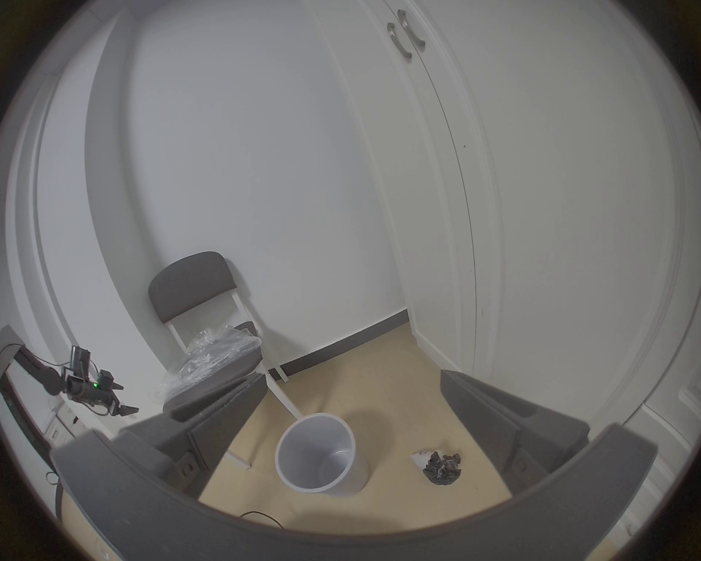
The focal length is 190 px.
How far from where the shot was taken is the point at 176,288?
2.007 ft

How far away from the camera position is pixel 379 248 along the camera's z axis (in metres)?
0.942

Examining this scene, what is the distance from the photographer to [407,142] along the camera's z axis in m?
0.381

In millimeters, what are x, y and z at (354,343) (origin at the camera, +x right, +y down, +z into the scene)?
(23, 356, 1059)

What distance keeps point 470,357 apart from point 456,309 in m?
0.162

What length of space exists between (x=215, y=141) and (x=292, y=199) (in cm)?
45.2

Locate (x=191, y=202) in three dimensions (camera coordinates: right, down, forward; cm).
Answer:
(-70.0, -34.7, 63.7)

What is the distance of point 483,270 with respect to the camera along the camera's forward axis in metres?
0.338

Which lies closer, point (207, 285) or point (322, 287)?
point (207, 285)

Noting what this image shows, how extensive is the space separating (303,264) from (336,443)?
734mm

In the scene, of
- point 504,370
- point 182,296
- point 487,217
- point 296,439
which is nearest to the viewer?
point 487,217

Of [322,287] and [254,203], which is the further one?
[322,287]

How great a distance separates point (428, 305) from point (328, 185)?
2.140 ft

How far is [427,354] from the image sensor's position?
837mm

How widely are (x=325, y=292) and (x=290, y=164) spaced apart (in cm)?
61.3

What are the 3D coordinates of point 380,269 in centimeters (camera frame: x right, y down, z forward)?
(15.8, -6.2, 97.8)

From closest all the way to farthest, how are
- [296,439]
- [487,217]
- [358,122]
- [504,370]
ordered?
1. [487,217]
2. [504,370]
3. [296,439]
4. [358,122]

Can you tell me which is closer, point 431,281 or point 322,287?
point 431,281

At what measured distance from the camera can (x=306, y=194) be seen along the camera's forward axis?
30.54 inches

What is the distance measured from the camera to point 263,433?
67.2 cm

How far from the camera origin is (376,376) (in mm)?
835

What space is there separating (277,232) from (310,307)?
0.394m

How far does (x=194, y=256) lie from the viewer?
650 mm
